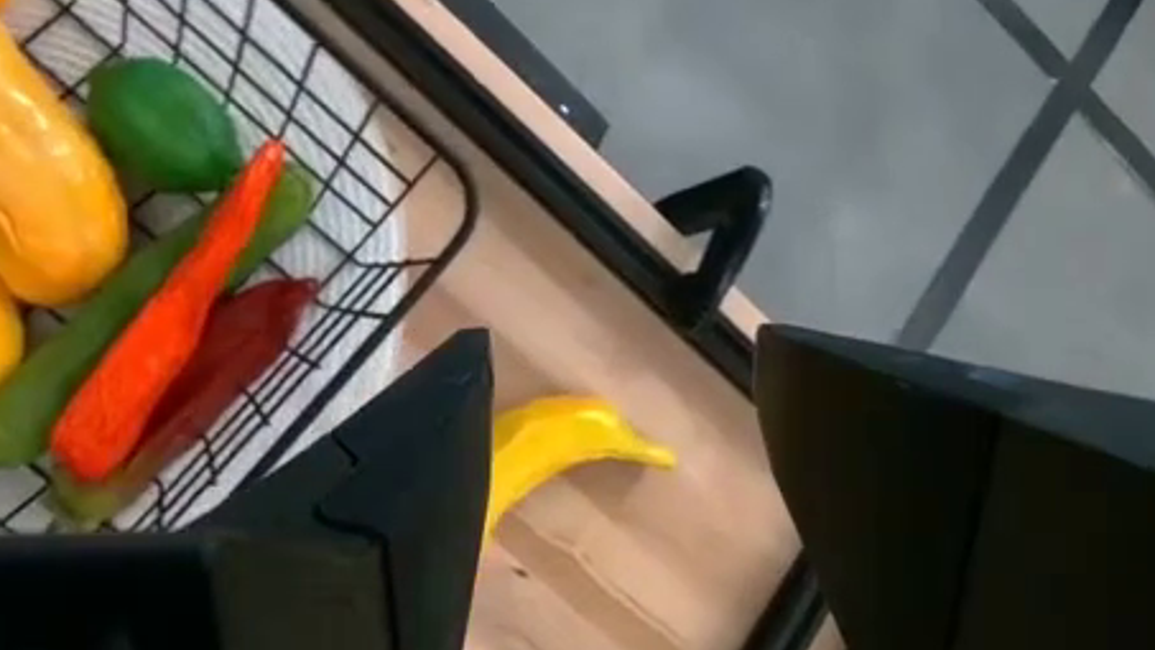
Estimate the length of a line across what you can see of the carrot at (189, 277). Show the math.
True span ≈ 14.7 cm
Opposite edges: (73, 474), (271, 141)
Apparent span = √((271 - 73)² + (474 - 141)²) = 387 px
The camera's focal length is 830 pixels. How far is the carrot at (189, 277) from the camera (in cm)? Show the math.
Depth = focal length · true span / apparent span = 830 · 14.7 / 387 = 31.5 cm
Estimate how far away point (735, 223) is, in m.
0.439
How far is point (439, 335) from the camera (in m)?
0.416
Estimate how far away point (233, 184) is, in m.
0.342
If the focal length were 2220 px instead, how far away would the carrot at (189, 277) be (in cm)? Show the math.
Depth = focal length · true span / apparent span = 2220 · 14.7 / 387 = 84.3 cm
